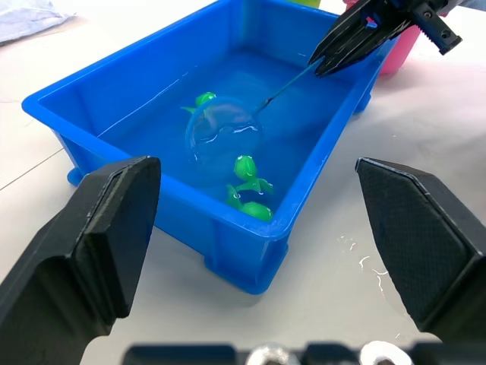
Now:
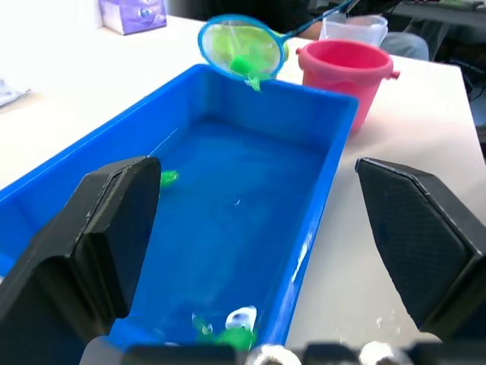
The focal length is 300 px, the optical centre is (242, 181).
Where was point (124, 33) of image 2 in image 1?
out of view
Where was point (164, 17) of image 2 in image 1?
out of view
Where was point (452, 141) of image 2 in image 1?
out of view
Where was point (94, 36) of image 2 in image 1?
out of view
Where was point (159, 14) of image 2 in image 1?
out of view
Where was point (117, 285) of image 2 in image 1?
on the gripper
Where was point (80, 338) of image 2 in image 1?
on the gripper
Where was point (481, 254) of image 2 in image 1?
on the gripper
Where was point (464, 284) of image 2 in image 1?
on the gripper
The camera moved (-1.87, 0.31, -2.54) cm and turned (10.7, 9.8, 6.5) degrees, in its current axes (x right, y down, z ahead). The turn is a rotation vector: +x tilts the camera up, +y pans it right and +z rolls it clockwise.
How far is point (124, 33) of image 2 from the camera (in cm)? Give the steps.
In image 1: out of view, so can't triangulate
Depth by eye ≈ 67.4 cm
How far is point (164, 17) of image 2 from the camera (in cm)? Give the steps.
In image 1: out of view, so can't triangulate
Depth by eye ≈ 72.4 cm
